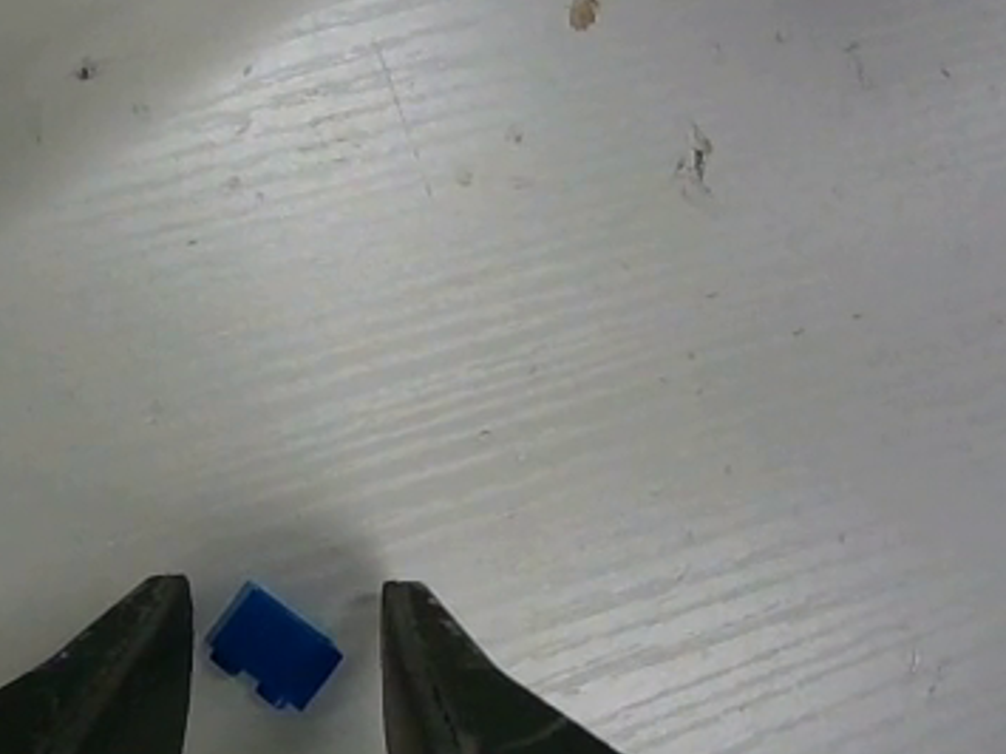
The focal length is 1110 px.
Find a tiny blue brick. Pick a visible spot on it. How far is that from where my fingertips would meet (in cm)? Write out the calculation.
Where the fingertips would meet: at (300, 604), depth ≈ 14.9 cm
Tiny blue brick: at (264, 644), depth ≈ 15.0 cm
Forward = object depth − fingertip depth = 15.0 − 14.9 = 0.1 cm
Right of the fingertips ≈ -0.5 cm
Down from the fingertips ≈ 0.6 cm
Straight-line distance = √(forward² + right² + down²) = √(0.1² + (-0.5)² + 0.6²) = 0.8 cm
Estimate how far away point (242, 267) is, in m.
0.152
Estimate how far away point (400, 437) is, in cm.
15.7
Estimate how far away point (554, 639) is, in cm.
16.2
